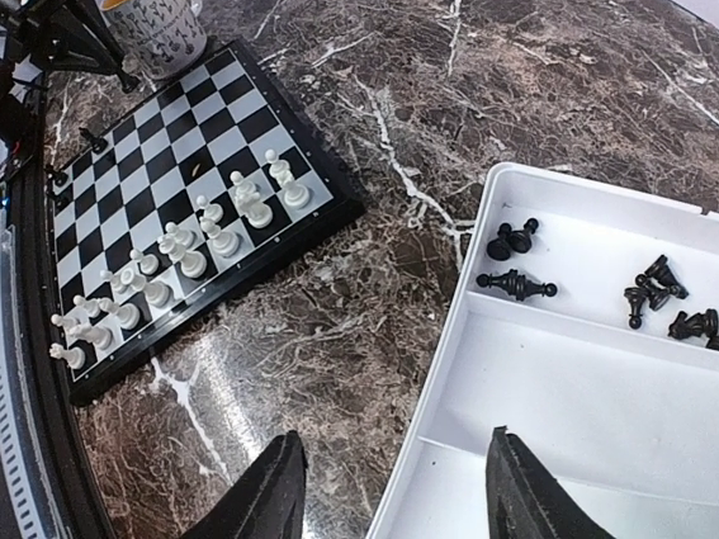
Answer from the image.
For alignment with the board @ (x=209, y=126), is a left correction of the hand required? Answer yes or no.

Yes

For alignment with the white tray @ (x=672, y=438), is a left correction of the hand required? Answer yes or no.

No

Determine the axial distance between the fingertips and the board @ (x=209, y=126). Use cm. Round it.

The board @ (x=209, y=126) is 30 centimetres ahead.

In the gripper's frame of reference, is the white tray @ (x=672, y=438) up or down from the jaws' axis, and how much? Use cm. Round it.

The gripper should go 10 centimetres down.

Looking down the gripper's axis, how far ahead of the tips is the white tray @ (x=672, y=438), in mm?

Approximately 62 millimetres.

